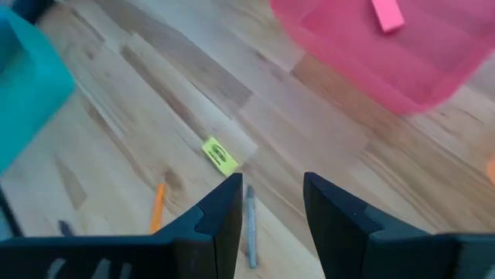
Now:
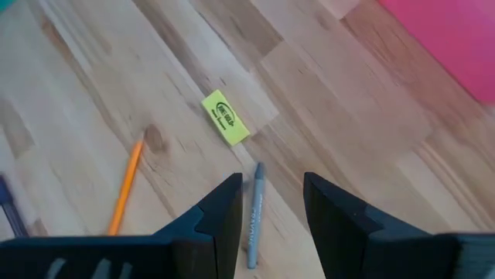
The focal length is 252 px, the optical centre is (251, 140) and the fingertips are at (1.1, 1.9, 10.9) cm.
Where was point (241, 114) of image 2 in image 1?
[231, 151]
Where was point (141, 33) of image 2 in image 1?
[155, 105]
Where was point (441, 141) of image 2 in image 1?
[376, 147]
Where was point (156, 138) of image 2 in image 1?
[173, 179]
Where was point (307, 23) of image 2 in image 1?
[267, 79]
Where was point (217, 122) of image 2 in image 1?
[214, 160]
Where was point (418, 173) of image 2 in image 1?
[365, 175]
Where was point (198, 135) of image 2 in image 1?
[202, 171]
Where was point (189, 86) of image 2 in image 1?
[192, 137]
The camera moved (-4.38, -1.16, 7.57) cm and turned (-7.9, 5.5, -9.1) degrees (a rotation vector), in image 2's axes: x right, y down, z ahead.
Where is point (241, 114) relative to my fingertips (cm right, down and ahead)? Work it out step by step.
In image 1: (231, 151)
Lens distortion: small
Without the rotation = (231, 151) rotated by (7.9, -5.5, 9.1) degrees = (208, 111)
Shift in x = 208 - 241 = -33 px
Pixels from centre = 208 - 251 = -43 px
Depth = (focal length · move right - pixels from centre · move ahead) / shift = (252 · (-4.38) - (-43) · 7.57) / (-33) = (-1103.76 - (-325.51)) / (-33) = -778.25 / (-33) = 23.6 cm
Right of the camera = (x - centre x) · depth / focal length = (241 - 251) · 23.6 / 252 = -0.9 cm
Down from the camera = (y - centre y) · depth / focal length = (114 - 140) · 23.6 / 252 = -2.4 cm
From the fingertips = (right, down, depth) - fingertips = (-0.9, -2.4, 23.6) - (1.1, 1.9, 10.9) = (-2.0, -4.3, 12.7) cm
Would the fingertips close on that exact spot? no
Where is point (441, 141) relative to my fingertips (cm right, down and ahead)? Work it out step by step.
In image 1: (376, 147)
Lens distortion: small
Without the rotation = (376, 147) rotated by (7.9, -5.5, 9.1) degrees = (347, 130)
Shift in x = 347 - 441 = -94 px
Pixels from centre = 347 - 251 = 96 px
Depth = (focal length · move right - pixels from centre · move ahead) / shift = (252 · (-4.38) - 96 · 7.57) / (-94) = (-1103.76 - 726.72) / (-94) = -1830.48 / (-94) = 19.5 cm
Right of the camera ≈ 14.9 cm
Down from the camera ≈ 0.1 cm
From the fingertips = (right, down, depth) - fingertips = (14.9, 0.1, 19.5) - (1.1, 1.9, 10.9) = (13.8, -1.8, 8.6) cm
Would the fingertips close on that exact spot? no
